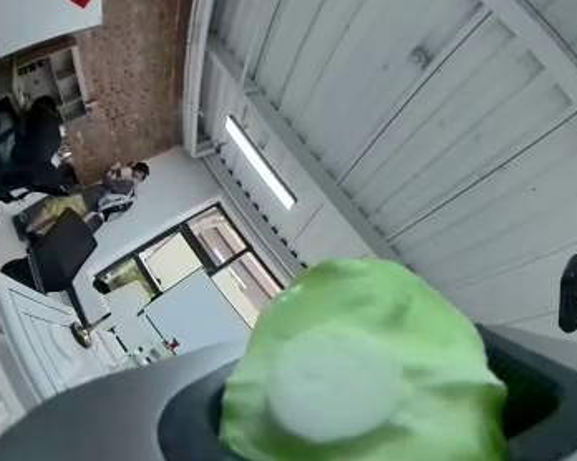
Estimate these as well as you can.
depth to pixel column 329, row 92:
1.85 meters
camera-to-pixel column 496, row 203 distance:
1.22 meters
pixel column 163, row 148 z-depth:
4.00 meters
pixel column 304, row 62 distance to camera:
1.89 meters
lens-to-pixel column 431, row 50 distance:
1.08 meters
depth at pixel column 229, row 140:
3.58 meters
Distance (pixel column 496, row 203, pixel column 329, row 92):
1.54 meters
